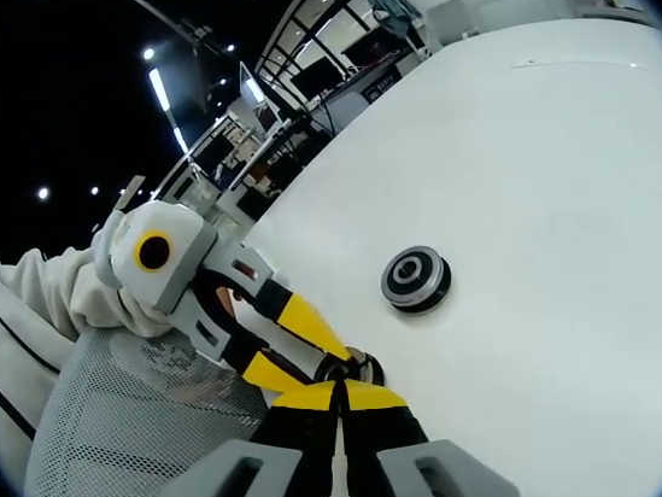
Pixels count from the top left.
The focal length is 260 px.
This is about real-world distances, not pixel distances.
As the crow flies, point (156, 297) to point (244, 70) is 706 mm.
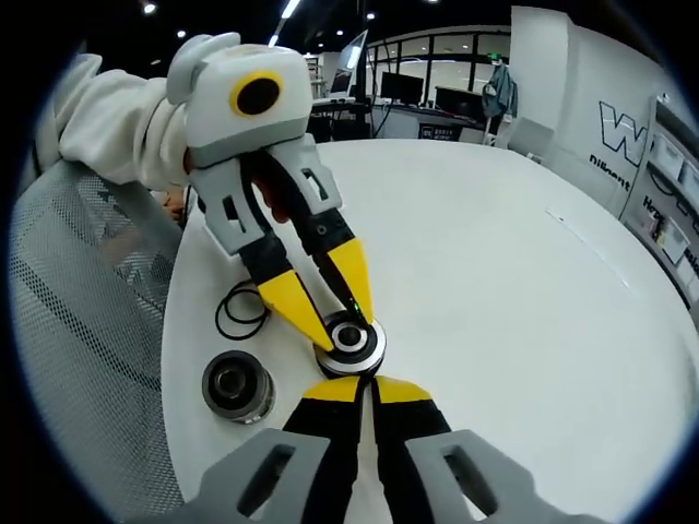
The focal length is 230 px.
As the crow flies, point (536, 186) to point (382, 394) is 635 mm.
